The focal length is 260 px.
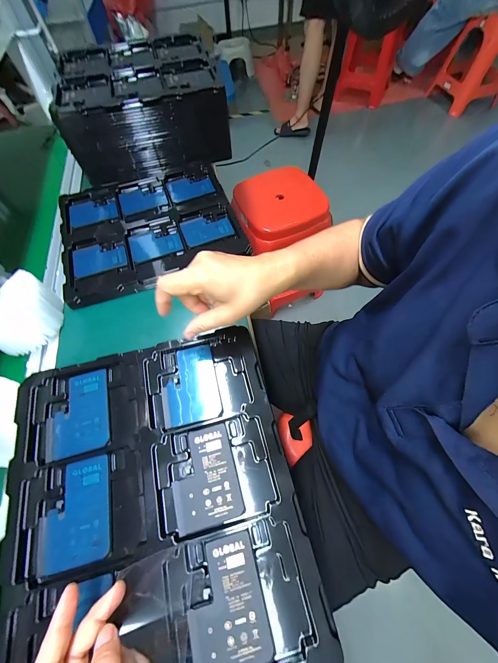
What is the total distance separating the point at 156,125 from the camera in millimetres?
502

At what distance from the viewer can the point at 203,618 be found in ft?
0.74

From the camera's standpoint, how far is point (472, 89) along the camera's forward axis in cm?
159.3

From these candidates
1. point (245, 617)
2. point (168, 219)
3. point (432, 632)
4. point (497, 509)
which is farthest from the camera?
point (168, 219)

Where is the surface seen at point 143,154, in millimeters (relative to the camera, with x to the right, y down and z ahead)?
(-218, -365, 537)

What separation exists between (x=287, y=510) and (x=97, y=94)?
73.3cm

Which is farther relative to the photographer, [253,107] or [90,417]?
[253,107]

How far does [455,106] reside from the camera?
163.8cm

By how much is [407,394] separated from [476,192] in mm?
161

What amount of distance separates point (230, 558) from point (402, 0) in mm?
1139

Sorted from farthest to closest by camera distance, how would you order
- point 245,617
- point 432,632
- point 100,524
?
point 432,632, point 100,524, point 245,617

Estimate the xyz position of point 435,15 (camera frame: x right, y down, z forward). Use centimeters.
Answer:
(99.9, -169.9, 139.8)

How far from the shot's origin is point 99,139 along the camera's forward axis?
1.643ft

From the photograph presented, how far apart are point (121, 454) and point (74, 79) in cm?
70.9

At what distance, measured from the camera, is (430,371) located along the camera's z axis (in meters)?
0.21

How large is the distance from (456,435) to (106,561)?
319 mm

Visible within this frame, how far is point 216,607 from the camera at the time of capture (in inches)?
8.96

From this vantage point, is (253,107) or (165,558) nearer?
(165,558)

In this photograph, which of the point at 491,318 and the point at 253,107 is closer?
the point at 491,318

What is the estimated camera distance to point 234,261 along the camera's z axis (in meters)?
0.27

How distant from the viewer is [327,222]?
89.3cm

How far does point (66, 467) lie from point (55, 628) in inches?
4.90

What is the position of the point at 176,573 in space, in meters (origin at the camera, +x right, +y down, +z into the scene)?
(-0.066, 0.219, 0.235)
